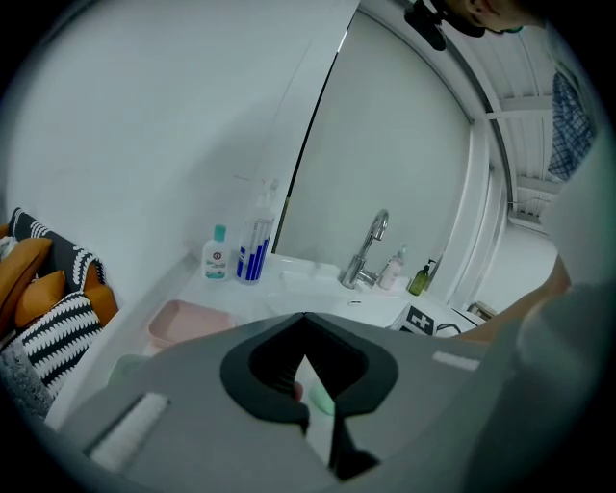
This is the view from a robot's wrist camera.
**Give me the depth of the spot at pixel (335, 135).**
Somewhere near 52.2 cm.

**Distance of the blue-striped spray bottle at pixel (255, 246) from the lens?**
Somewhere near 30.4 cm.

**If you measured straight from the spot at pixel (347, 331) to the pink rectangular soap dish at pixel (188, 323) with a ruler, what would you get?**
~20.9 cm

